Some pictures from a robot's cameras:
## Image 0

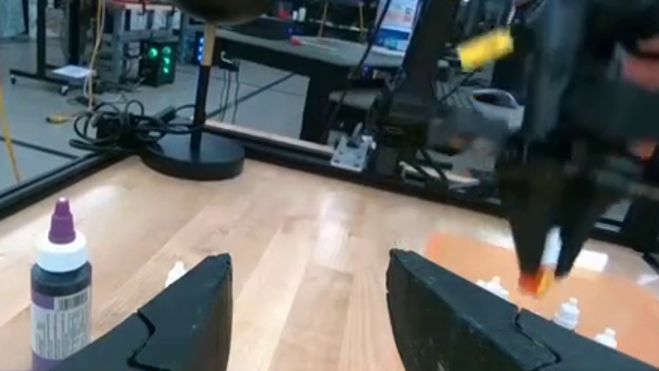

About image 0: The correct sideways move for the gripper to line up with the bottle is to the left.
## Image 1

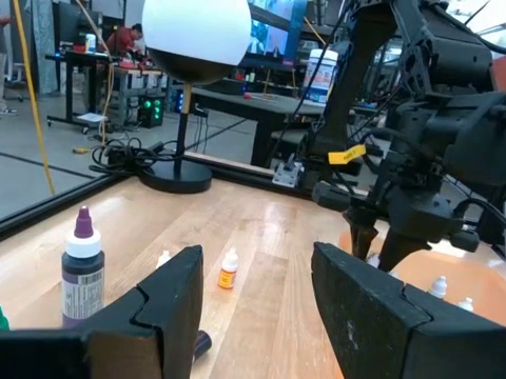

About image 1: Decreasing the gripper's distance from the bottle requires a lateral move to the left.
